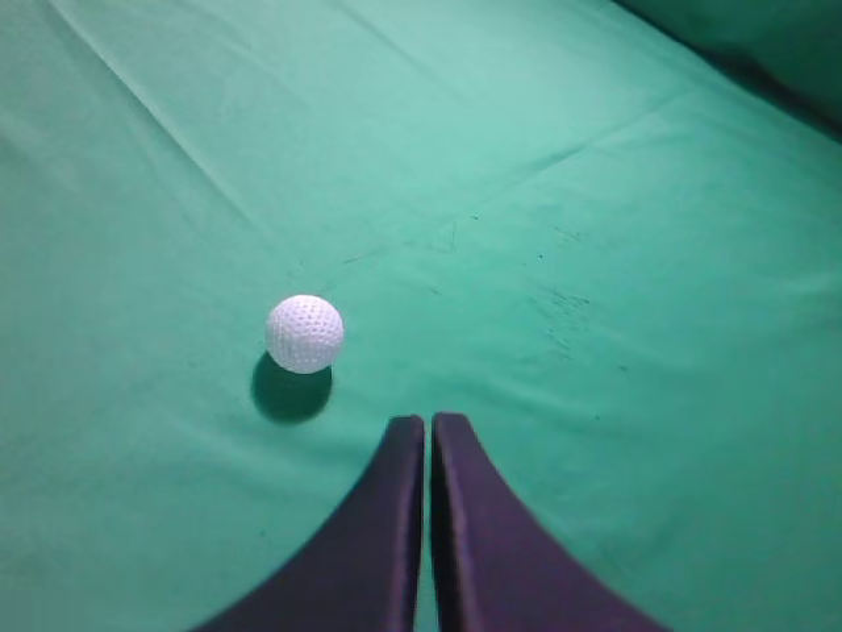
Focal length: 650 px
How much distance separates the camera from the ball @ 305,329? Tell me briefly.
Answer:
I'd estimate 31.2 cm.
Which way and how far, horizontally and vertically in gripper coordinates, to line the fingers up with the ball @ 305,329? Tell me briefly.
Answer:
Move the gripper 5.9 cm left and 5.5 cm down.
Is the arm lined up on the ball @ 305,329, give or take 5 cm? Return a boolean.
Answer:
false
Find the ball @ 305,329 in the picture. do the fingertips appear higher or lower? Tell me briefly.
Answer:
In the picture, the fingertips appear lower than the ball @ 305,329.
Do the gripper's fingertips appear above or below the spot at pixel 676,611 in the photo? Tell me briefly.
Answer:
The gripper's fingertips appear above the spot at pixel 676,611 in the photo.
